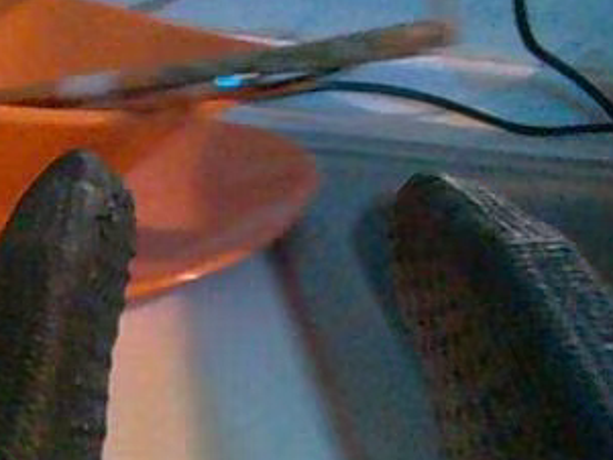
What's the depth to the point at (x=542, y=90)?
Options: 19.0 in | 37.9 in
19.0 in
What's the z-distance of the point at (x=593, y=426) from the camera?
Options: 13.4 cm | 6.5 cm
6.5 cm
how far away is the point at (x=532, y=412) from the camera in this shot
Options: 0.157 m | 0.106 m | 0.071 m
0.071 m
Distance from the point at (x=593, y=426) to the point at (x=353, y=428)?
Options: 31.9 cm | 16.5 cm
16.5 cm
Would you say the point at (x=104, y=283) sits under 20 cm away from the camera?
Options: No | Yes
Yes
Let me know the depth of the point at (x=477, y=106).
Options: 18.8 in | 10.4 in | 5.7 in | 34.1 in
18.8 in
